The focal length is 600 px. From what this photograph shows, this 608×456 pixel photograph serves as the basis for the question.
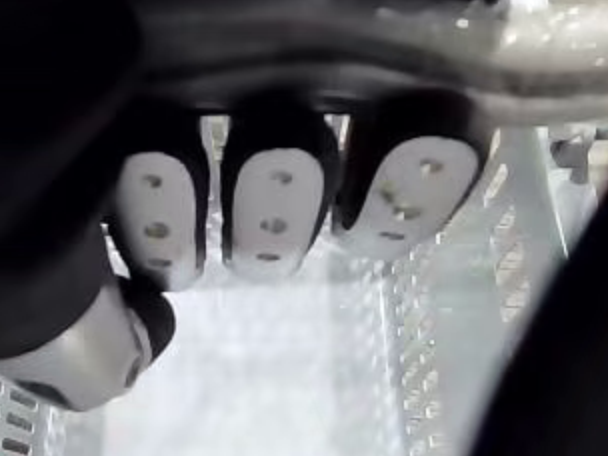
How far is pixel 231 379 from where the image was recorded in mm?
366

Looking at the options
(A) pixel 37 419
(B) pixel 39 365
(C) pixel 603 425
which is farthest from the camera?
(A) pixel 37 419

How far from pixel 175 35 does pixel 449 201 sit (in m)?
0.05

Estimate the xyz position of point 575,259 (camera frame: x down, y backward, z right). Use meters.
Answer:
(0.003, -0.066, 0.025)

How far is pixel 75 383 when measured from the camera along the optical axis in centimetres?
8.9

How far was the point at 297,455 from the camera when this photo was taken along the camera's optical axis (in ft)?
1.12

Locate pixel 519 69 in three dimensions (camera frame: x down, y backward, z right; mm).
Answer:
(-18, -81, 24)

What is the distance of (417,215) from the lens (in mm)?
99

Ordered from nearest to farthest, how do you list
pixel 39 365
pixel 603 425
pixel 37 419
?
pixel 603 425 → pixel 39 365 → pixel 37 419

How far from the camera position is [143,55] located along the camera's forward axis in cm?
6.9

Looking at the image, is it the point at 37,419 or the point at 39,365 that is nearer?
the point at 39,365

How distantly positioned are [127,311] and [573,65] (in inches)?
2.69

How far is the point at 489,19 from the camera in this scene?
80 millimetres

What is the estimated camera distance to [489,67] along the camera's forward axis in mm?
81

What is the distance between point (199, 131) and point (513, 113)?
0.130ft

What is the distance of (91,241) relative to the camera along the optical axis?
7.2 cm

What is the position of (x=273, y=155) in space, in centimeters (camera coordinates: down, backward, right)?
(-1.0, -8.2, -0.4)

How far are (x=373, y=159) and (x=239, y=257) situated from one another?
0.094ft

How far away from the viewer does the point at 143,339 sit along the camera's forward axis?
103mm

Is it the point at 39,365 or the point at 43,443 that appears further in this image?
the point at 43,443

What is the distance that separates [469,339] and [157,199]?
6.58 inches
